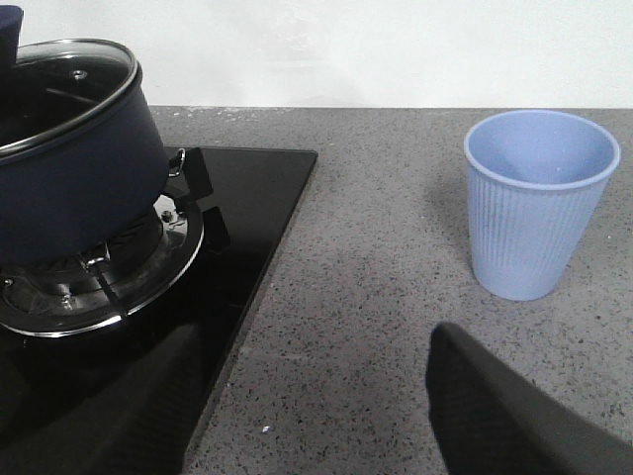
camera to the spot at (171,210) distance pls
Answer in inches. 17 inches.
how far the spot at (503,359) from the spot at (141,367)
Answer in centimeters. 26 centimeters.
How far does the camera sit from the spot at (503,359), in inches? 12 inches.
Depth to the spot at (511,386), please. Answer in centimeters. 8 centimeters.
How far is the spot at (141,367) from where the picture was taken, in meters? 0.09 meters.
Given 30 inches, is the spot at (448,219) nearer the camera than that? Yes.
